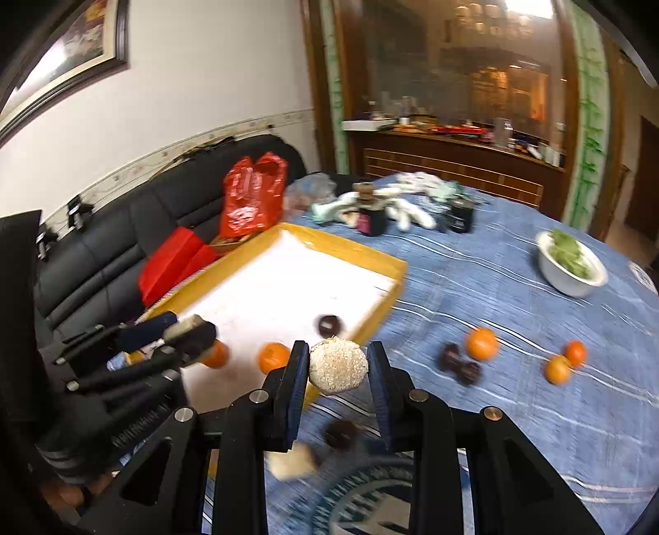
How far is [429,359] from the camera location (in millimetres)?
241

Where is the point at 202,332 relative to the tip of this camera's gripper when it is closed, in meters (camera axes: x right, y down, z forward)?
(-0.092, -0.004, 0.023)

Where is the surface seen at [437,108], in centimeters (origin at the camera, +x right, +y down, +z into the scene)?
(55.2, -95.8, 106.0)

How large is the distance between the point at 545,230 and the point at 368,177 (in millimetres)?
1161

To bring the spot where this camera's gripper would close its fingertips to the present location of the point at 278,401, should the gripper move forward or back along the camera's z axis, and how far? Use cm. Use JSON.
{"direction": "back", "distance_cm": 5.3}

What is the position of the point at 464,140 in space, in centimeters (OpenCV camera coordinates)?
(60.4, -67.6, 94.2)

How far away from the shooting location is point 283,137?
4.962ft

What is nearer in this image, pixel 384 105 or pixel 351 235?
pixel 351 235

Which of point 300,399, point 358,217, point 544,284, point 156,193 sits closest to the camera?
point 300,399

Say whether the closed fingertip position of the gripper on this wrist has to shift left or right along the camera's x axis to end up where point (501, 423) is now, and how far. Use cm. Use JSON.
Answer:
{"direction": "right", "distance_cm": 5.0}

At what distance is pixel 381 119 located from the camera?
3.891 ft

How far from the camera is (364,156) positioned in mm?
1348

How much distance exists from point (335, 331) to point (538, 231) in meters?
0.499

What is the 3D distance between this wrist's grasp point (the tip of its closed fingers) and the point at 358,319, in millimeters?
170

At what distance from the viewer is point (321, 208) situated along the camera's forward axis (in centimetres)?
45.3

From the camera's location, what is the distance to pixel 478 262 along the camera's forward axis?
1.175 feet

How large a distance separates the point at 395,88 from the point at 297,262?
1417 millimetres

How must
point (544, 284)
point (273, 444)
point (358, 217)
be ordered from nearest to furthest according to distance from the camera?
1. point (273, 444)
2. point (544, 284)
3. point (358, 217)

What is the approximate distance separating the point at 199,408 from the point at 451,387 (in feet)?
0.845

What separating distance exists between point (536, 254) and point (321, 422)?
0.453 metres

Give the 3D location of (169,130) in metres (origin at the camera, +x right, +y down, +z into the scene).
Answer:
(-0.880, -0.806, 0.929)

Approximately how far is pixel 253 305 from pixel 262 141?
127.5 centimetres

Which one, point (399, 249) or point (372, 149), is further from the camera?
point (372, 149)

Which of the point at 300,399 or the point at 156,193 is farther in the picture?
the point at 156,193

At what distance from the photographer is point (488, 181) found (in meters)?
0.949

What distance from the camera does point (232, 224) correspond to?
0.890 metres

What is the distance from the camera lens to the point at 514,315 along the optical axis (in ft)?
0.883
